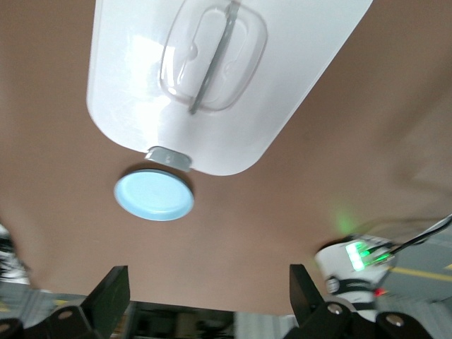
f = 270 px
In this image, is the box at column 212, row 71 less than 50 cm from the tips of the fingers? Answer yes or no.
yes
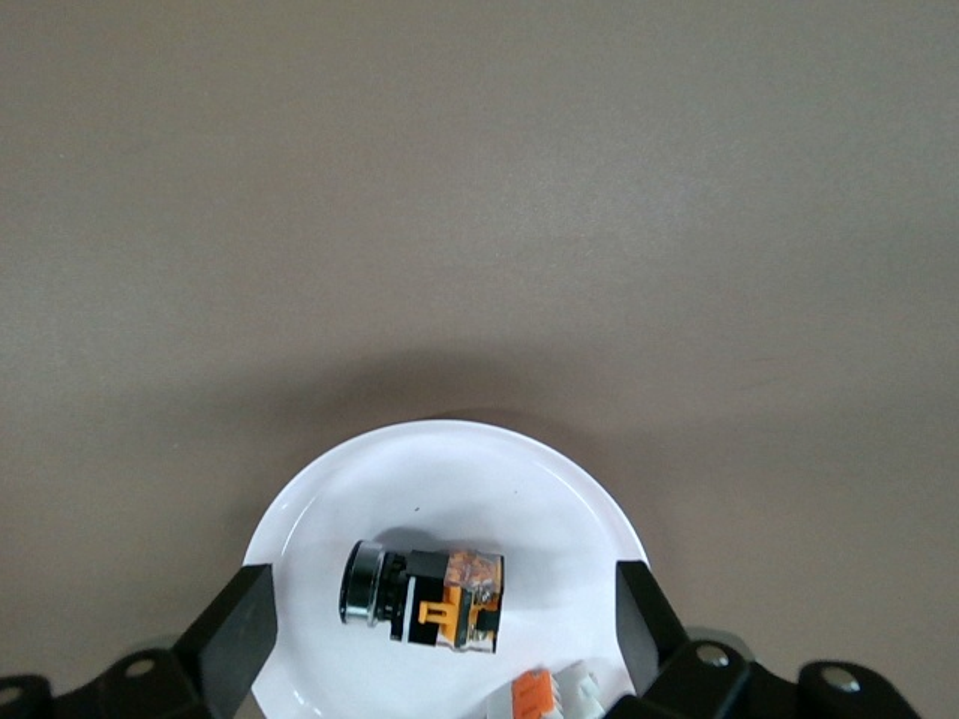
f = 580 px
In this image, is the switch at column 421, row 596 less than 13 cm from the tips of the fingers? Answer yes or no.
yes
